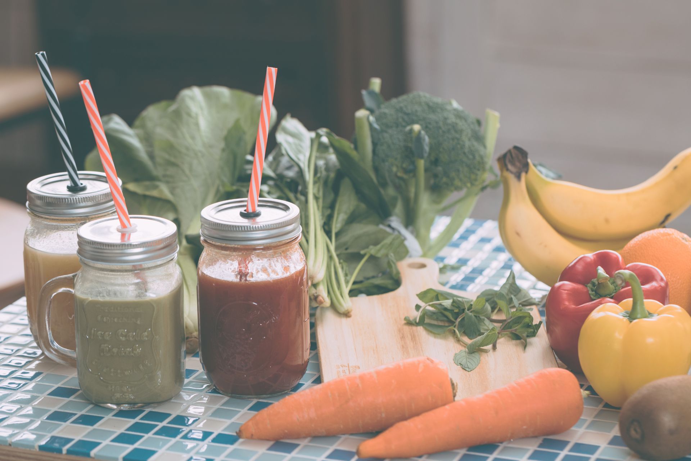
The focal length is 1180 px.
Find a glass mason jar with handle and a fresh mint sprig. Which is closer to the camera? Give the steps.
Glass mason jar with handle: pixel (252, 298), depth ~ 88.1 cm
Fresh mint sprig: pixel (477, 318), depth ~ 99.3 cm
Comparison: 88.1 < 99.3
Answer: glass mason jar with handle
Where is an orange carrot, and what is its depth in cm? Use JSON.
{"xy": [356, 402], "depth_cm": 87.3}
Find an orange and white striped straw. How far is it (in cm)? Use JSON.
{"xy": [105, 155], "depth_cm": 88.4}
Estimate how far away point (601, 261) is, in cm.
98.6
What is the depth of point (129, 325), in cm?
86.6
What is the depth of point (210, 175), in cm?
117.6
